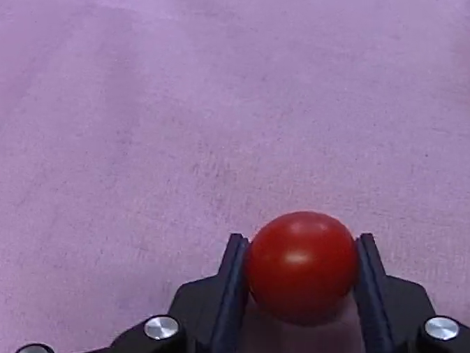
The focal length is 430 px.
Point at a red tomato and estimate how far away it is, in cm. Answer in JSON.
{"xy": [301, 266], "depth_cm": 10.3}
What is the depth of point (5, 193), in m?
0.131
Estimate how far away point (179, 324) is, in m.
0.079
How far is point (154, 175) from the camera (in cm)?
14.3
